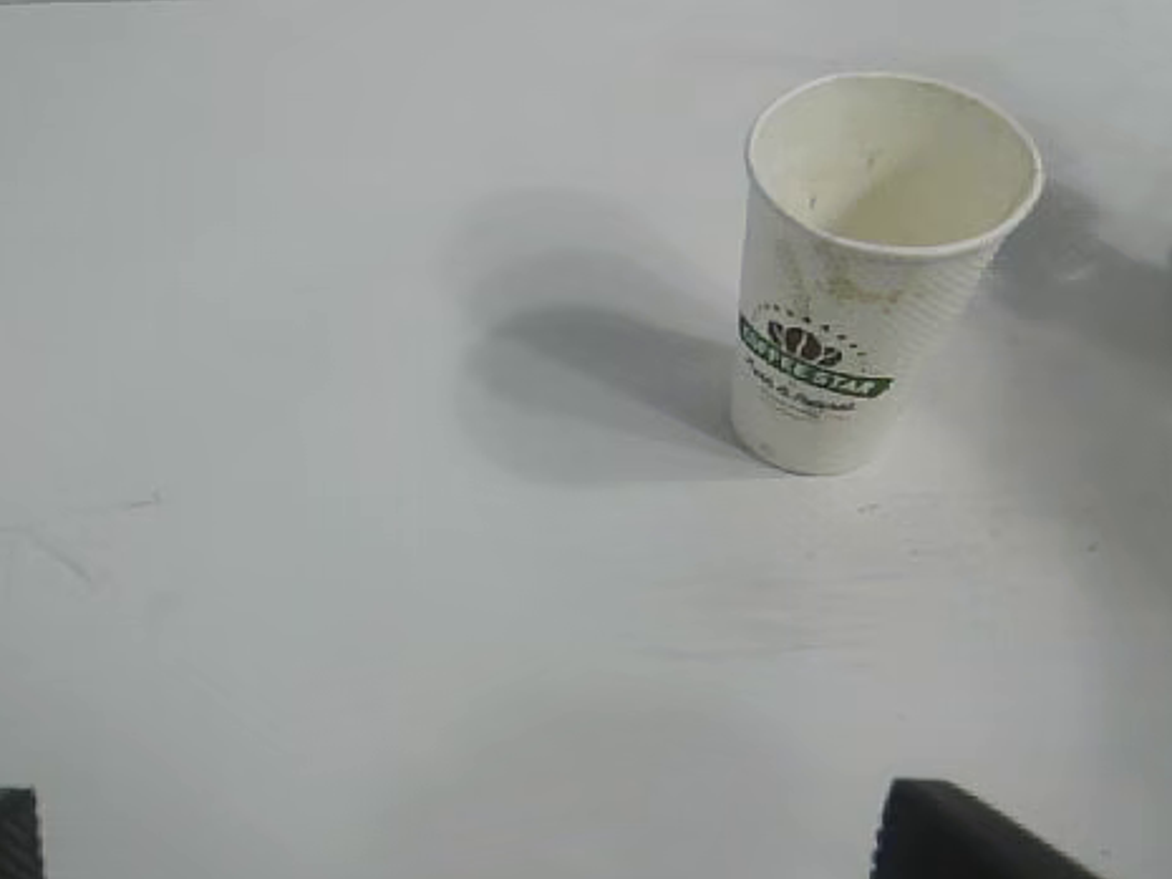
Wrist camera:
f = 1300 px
Query: depth of the cup at <873, 263>
Give it in cm. Number only.
Result: 36.9
Query: To pick up the cup at <873, 263>, how wide is it across in cm? Number only.
Result: 7.6
Query: What's the overall length of the cup at <873, 263> in cm? Number only.
Result: 12.5
